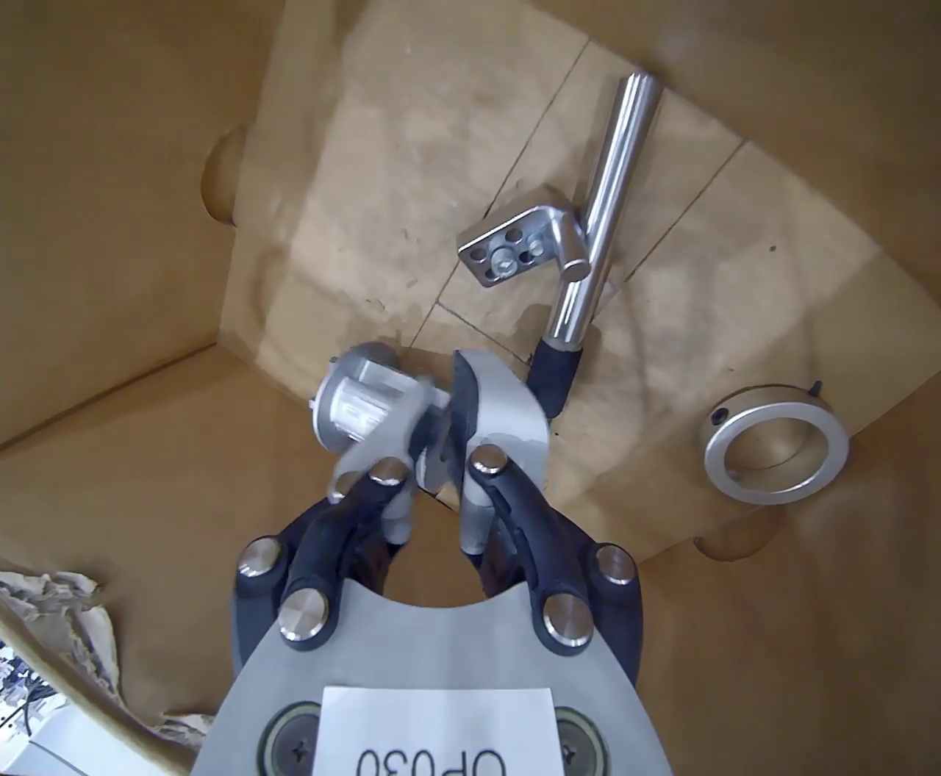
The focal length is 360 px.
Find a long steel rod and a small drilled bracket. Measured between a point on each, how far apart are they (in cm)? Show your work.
Long steel rod: pixel (638, 92), depth: about 10.0 cm
Small drilled bracket: pixel (527, 233), depth: about 12.6 cm
Difference across the image: about 4.6 cm
Depth difference = 12.6 - 10.0 = 2.6 cm
Distance = sqrt(difference across the image^2 + depth difference^2) = sqrt(4.6^2 + 2.6^2) = 5.3 cm
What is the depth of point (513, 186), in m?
0.136
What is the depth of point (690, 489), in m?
0.167
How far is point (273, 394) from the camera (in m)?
0.223
